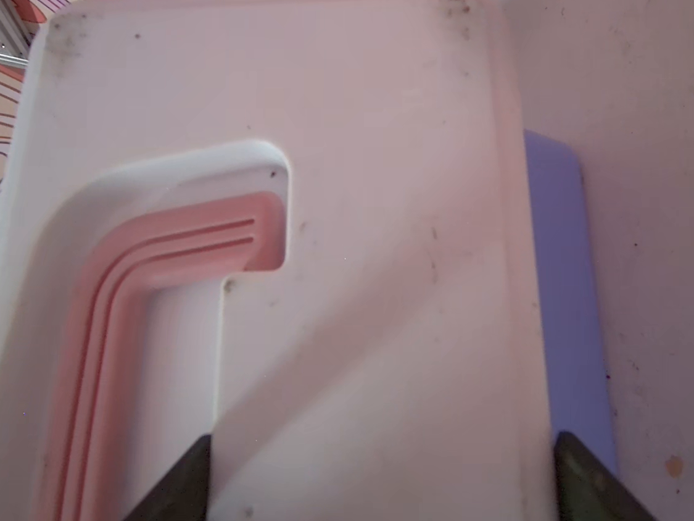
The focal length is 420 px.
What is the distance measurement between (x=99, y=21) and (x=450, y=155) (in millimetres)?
98

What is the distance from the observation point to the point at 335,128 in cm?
9.7

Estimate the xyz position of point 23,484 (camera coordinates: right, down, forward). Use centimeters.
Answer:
(-7.3, 4.7, 10.5)

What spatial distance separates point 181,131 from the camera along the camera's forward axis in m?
0.103

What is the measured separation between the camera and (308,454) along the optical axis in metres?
0.089

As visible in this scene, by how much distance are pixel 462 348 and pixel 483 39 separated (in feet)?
0.224

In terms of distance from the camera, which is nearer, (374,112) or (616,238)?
(374,112)

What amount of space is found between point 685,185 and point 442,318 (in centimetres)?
13.9

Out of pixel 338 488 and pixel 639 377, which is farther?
pixel 639 377

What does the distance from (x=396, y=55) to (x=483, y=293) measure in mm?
57

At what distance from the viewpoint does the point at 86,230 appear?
11.1cm

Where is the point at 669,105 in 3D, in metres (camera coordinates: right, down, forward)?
(0.137, -0.062, 0.160)

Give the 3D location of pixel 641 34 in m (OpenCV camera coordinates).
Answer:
(0.135, -0.097, 0.171)

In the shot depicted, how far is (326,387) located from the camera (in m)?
0.090

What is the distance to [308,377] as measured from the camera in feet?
0.298

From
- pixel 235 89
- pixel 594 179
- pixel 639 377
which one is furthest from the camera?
pixel 594 179

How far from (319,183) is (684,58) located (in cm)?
17.0

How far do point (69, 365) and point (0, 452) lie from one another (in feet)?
0.068

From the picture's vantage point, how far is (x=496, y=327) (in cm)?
8.7

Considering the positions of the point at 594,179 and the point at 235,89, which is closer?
the point at 235,89

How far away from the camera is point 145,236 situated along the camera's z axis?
10.8 centimetres

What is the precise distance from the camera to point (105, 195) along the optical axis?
10.9 cm

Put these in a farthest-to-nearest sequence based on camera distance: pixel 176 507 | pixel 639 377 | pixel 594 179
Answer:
pixel 594 179 → pixel 639 377 → pixel 176 507
